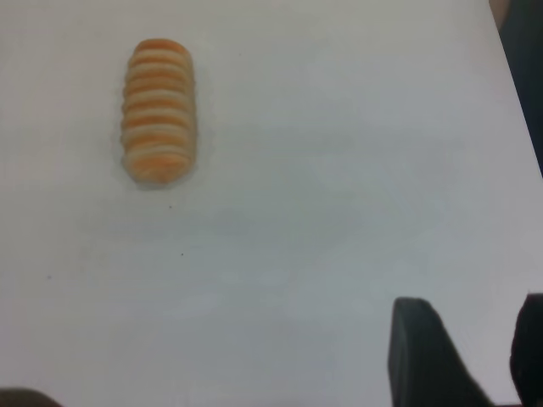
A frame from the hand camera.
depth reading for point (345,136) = 49 cm
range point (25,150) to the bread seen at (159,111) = 13 cm
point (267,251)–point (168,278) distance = 9 cm
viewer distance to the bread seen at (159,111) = 44 cm
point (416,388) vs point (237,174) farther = point (237,174)
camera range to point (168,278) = 42 cm
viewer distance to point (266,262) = 43 cm
